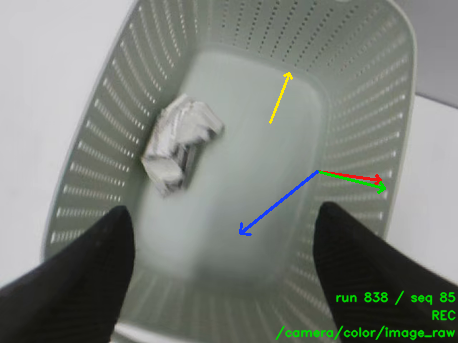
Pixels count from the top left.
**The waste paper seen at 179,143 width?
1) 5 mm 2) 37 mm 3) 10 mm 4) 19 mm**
2

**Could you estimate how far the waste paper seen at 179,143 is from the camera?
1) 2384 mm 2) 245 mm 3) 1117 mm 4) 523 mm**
2

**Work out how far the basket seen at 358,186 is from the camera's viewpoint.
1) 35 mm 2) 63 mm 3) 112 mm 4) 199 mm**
4

